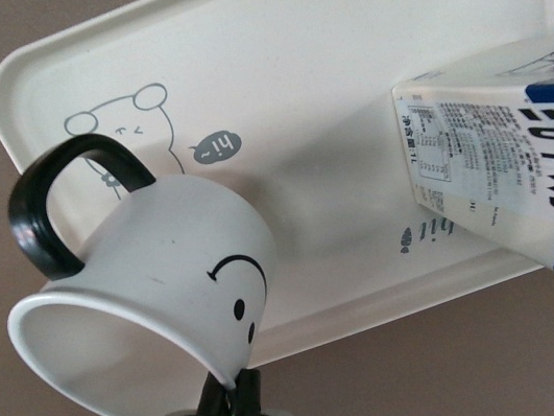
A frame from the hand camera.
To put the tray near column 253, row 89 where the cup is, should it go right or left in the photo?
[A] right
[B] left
B

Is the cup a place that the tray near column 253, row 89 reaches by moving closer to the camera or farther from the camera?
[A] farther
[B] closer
B

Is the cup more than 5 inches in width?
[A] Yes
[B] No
B

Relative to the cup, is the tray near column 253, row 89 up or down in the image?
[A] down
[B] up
B

